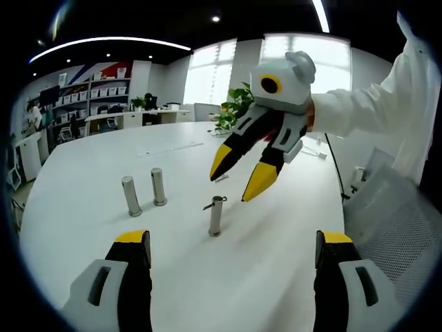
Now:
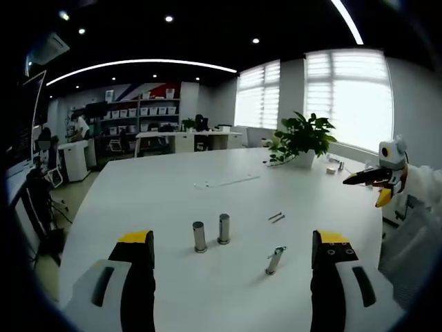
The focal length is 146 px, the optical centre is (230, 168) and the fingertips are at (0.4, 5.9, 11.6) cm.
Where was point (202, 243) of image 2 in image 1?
[135, 204]
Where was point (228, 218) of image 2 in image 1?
[161, 173]
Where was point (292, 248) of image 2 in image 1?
[238, 207]
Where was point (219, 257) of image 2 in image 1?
[156, 219]
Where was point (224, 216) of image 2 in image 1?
[155, 170]
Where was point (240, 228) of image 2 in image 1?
[179, 189]
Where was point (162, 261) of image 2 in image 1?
[96, 230]
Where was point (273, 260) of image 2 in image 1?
[213, 215]
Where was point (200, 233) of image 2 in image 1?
[131, 193]
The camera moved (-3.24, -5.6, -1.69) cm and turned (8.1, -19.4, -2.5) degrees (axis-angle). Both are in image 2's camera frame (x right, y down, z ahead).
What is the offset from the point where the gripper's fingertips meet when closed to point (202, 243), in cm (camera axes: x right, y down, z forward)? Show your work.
Match in image 1: (135, 204)
Lens distortion: too large to triangulate
Depth by eye ≈ 24.2 cm
Right of the camera ≈ -5.1 cm
Down from the camera ≈ 13.7 cm
From the fingertips = (right, down, depth) − fingertips = (-5.1, 13.7, 24.2) − (0.4, 5.9, 11.6) = (-5.5, 7.8, 12.6) cm
Is that point where the fingertips would close? no
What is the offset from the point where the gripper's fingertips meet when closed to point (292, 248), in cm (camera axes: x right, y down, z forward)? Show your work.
Match in image 1: (238, 207)
Lens distortion: too large to triangulate
Depth by eye ≈ 25.5 cm
Right of the camera ≈ 13.1 cm
Down from the camera ≈ 16.8 cm
From the fingertips = (right, down, depth) − fingertips = (13.1, 16.8, 25.5) − (0.4, 5.9, 11.6) = (12.7, 10.9, 13.9) cm
Is that point where the fingertips would close? no
